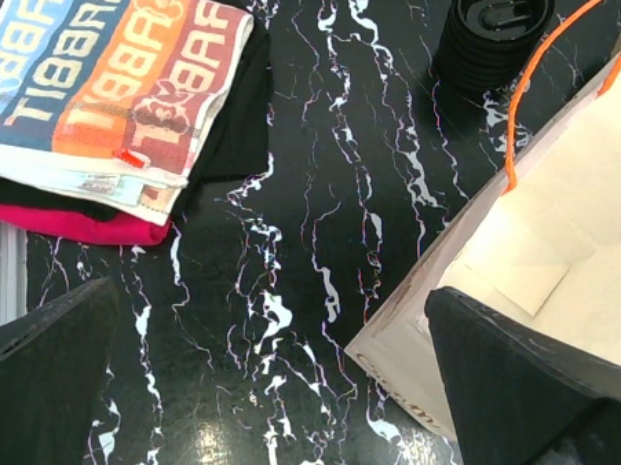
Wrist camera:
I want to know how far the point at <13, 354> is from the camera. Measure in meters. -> 0.090 meters, roughly.
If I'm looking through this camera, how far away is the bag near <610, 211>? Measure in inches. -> It's about 16.6 inches away.
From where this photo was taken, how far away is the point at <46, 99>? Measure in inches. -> Roughly 19.4 inches.
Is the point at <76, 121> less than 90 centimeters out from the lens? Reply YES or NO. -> YES.
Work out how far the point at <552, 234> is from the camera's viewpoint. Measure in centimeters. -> Approximately 48.6 centimeters.
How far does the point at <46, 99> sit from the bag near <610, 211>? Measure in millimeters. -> It comes to 498 millimeters.
